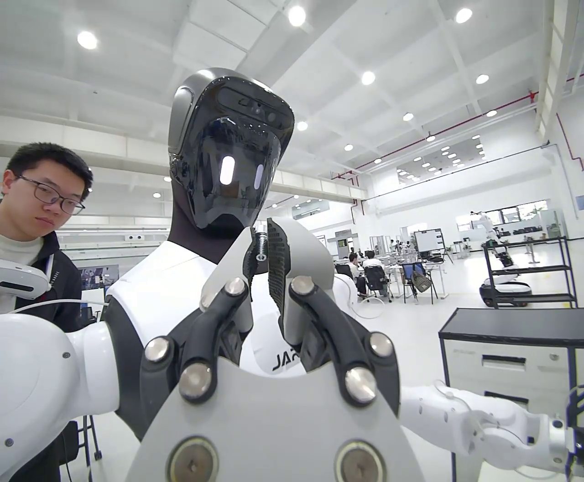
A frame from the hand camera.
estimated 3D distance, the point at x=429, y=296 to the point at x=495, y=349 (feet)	14.6
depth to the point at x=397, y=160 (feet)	21.9
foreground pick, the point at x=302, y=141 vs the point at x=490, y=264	point at x=490, y=264
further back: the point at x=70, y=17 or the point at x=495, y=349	point at x=70, y=17
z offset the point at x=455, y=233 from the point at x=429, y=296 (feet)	4.8
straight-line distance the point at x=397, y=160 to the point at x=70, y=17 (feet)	24.5
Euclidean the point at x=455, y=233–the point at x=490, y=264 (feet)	11.1
